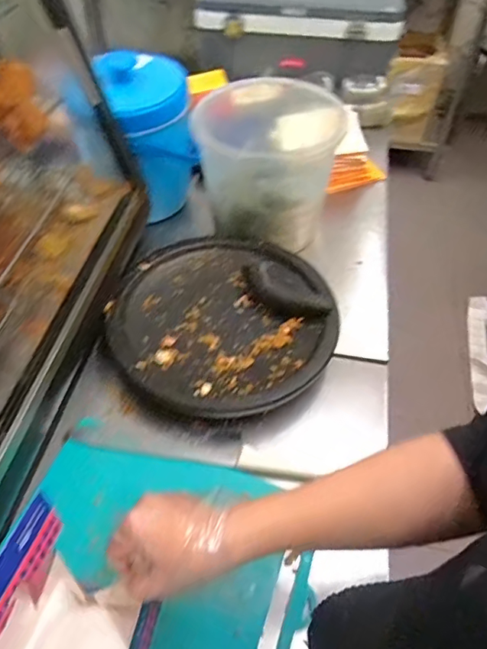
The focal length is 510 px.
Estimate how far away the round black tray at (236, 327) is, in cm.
79.2
